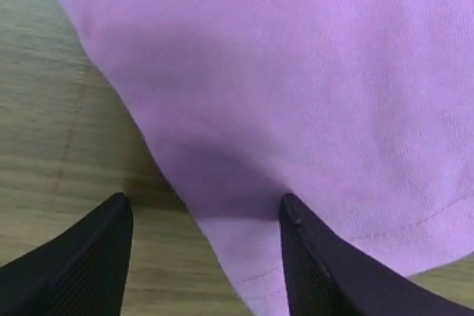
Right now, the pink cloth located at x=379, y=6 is 0.069 m from the gripper tips.
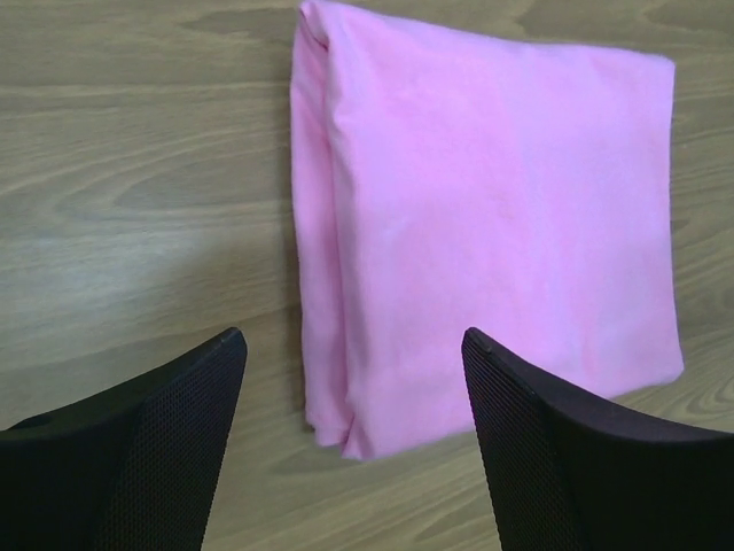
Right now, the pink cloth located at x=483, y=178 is 0.136 m from the gripper tips.
